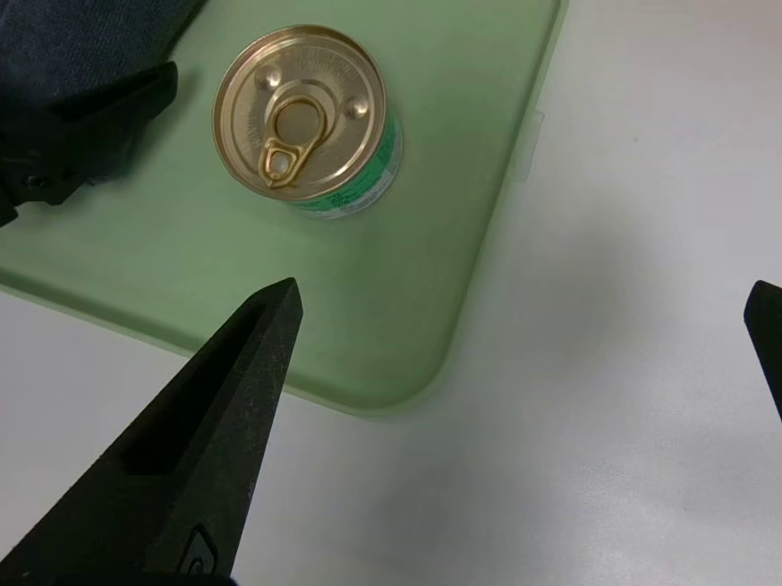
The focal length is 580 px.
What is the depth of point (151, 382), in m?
0.247
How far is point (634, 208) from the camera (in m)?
0.231
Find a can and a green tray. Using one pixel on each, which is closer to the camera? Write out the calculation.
Can: pixel (309, 132), depth ≈ 21.0 cm
Green tray: pixel (146, 258), depth ≈ 25.1 cm
Comparison: 21.0 < 25.1
Closer: can
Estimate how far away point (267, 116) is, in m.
0.212
